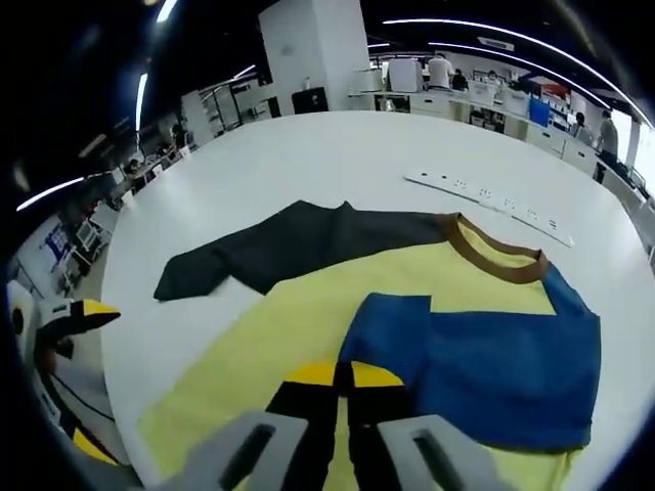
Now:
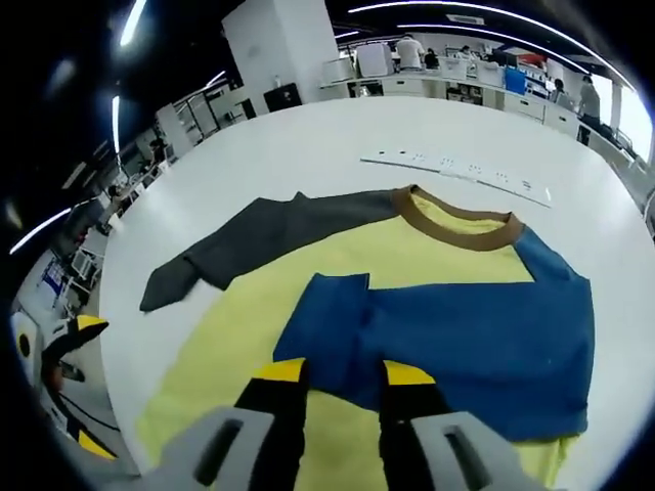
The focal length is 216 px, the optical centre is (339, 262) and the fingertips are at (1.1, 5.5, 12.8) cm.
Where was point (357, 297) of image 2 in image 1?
[422, 317]
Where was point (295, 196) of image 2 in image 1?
[341, 205]
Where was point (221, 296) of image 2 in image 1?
[262, 298]
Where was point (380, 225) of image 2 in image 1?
[428, 248]
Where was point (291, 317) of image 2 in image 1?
[348, 330]
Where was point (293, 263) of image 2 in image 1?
[342, 274]
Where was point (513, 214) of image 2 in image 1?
[542, 252]
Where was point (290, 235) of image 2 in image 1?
[336, 245]
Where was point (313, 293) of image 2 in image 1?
[373, 309]
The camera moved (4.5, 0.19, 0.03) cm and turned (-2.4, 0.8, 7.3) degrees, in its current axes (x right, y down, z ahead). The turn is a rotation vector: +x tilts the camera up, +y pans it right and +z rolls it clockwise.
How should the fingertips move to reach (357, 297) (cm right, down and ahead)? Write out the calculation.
In image 1: (422, 317)
Lens distortion: small
With the camera's turn undone = (422, 317) rotated by (2.4, -0.8, -7.3) degrees = (424, 297)
Shift in x = 424 − 357 = 67 px
Pixels from centre = 424 − 339 = 85 px
Depth = (focal length × move right − pixels from centre × move ahead) ÷ shift = (216 × 4.5 − 85 × 0.03) ÷ 67 = (972 − 2.55) ÷ 67 = 969.45 ÷ 67 = 14.5 cm
Right of the camera = (x − centre x) × depth ÷ focal length = (357 − 339) × 14.5 ÷ 216 = 1.2 cm
Down from the camera = (y − centre y) × depth ÷ focal length = (297 − 262) × 14.5 ÷ 216 = 2.3 cm
Offset = (right, down, depth) − fingertips = (1.2, 2.3, 14.5) − (1.1, 5.5, 12.8) = (0.1, -3.2, 1.7) cm
If I closed now, would that point be between the fingertips? no
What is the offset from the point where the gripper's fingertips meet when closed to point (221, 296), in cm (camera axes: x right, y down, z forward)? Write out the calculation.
In image 1: (262, 298)
Lens distortion: too large to triangulate
Depth ≈ 19.0 cm
Right of the camera ≈ -11.7 cm
Down from the camera ≈ 3.4 cm
Offset = (right, down, depth) − fingertips = (-11.7, 3.4, 19.0) − (1.1, 5.5, 12.8) = (-12.8, -2.1, 6.2) cm
If I closed now, would that point be between the fingertips? no
